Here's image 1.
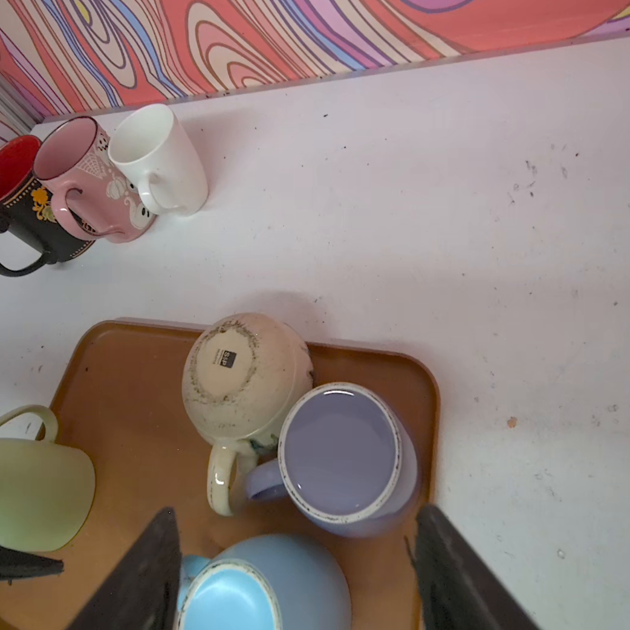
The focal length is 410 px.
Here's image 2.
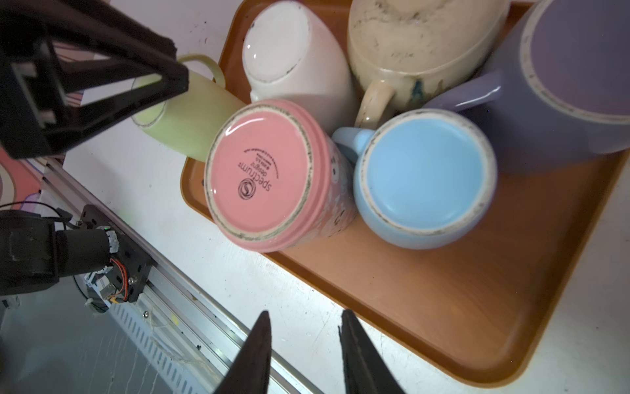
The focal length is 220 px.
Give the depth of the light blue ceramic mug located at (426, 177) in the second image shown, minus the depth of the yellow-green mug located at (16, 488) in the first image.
-0.211 m
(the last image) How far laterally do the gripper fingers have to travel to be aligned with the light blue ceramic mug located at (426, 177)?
Right: 0.060 m
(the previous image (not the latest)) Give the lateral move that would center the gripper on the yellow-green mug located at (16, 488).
Left: 0.222 m
